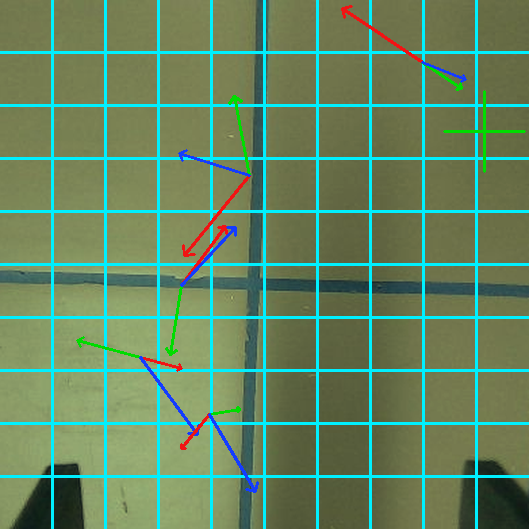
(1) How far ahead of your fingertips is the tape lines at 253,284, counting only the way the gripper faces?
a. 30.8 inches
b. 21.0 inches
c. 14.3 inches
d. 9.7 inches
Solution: c
